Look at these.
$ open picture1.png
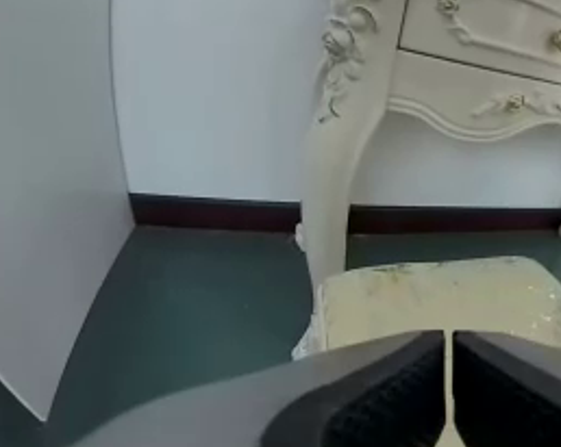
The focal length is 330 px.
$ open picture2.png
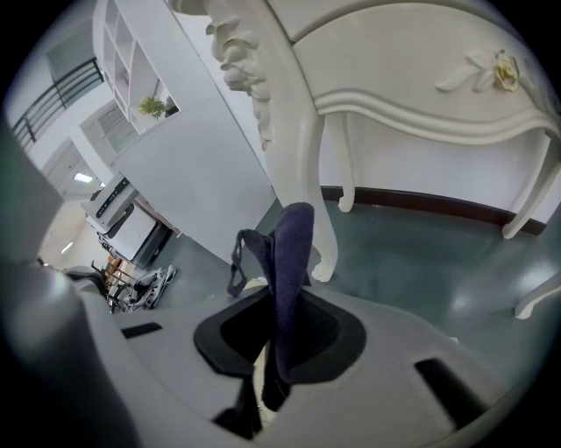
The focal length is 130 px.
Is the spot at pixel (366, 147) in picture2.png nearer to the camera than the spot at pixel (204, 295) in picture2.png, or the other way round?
The spot at pixel (366, 147) in picture2.png
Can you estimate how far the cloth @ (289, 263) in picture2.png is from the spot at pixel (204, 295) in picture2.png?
89.1 cm
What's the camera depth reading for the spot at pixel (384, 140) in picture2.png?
38.5 cm
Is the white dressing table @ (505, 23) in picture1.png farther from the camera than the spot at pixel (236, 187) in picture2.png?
No
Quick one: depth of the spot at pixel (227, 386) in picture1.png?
8.8 cm
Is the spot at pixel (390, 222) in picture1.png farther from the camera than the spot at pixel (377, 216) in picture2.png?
Yes
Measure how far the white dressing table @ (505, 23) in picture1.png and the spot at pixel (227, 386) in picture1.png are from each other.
40.0 cm
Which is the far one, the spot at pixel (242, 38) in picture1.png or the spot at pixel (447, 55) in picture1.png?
The spot at pixel (242, 38) in picture1.png
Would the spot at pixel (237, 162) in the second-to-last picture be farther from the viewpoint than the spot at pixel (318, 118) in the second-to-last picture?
Yes
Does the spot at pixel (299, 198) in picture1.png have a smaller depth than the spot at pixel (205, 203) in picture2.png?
No
